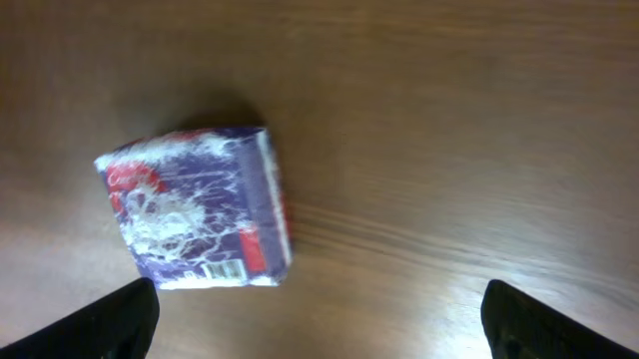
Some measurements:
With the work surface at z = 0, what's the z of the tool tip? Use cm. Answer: I'd estimate 17.3 cm.
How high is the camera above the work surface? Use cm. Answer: The camera is at 25.1 cm.
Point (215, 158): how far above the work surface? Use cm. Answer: It's 6.0 cm up.
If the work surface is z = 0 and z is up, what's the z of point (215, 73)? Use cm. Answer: It's 0.0 cm up.
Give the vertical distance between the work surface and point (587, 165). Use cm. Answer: It's 0.0 cm up.
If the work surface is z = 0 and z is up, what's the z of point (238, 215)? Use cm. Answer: Its height is 5.9 cm.
